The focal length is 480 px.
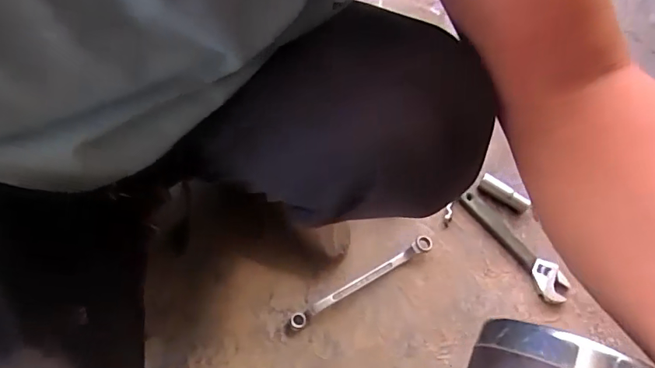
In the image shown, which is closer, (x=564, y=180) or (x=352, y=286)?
(x=564, y=180)

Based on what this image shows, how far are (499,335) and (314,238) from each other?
41.6 cm

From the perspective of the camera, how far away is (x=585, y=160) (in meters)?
0.26

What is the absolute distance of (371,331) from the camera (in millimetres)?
632

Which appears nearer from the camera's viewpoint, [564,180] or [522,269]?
[564,180]

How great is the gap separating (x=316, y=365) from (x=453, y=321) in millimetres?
187

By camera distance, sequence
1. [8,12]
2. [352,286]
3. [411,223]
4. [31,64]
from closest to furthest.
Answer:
1. [8,12]
2. [31,64]
3. [352,286]
4. [411,223]

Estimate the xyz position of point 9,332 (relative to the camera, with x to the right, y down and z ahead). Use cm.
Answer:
(-20.2, 9.4, 30.3)

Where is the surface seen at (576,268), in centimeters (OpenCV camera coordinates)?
(13.3, 4.5, 26.1)

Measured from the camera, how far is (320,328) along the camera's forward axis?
627 mm

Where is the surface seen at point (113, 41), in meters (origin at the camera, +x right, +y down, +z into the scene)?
(-0.108, -0.072, 0.243)

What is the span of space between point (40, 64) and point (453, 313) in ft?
1.84

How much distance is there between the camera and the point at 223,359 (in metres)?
0.60

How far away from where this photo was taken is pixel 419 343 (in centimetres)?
62.4

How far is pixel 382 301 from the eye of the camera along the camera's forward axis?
65.2 cm

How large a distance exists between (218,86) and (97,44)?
0.327ft

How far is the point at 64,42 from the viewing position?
0.757 ft

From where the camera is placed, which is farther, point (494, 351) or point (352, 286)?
point (352, 286)

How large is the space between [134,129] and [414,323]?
0.45 metres

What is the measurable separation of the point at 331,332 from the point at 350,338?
25mm

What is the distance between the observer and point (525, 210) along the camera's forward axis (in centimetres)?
74.1

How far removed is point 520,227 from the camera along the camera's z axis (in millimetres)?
734

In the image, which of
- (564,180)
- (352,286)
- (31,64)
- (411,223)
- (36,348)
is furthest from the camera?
(411,223)
